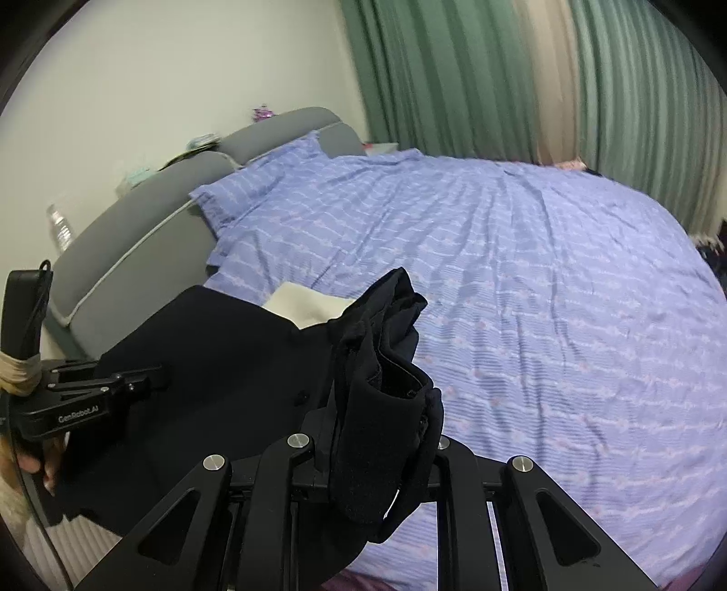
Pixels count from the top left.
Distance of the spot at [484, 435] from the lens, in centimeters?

37 centimeters

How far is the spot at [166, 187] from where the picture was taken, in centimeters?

75 centimeters

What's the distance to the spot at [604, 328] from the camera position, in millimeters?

424 millimeters

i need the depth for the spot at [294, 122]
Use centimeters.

118 centimeters

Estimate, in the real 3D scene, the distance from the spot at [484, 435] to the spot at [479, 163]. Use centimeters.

134 centimeters

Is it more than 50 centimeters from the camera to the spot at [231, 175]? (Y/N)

Y

